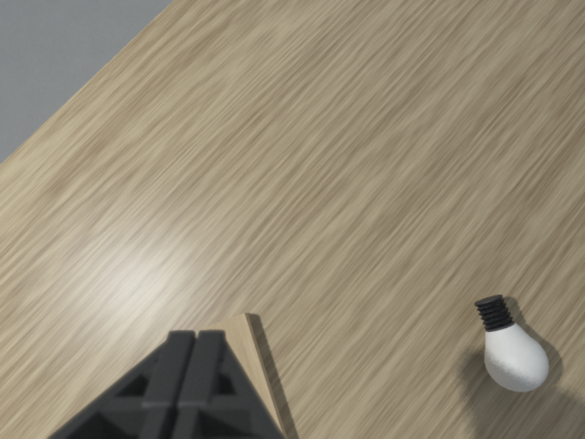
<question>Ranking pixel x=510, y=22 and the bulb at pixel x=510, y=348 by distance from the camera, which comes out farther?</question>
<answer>pixel x=510, y=22</answer>
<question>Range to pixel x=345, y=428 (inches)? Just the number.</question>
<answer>9.6</answer>
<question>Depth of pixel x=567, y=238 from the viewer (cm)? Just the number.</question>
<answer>26.3</answer>
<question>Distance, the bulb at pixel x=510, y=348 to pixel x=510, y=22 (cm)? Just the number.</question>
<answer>22.6</answer>
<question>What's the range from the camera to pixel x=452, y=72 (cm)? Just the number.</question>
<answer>28.9</answer>
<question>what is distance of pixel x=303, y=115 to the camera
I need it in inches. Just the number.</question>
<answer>11.2</answer>
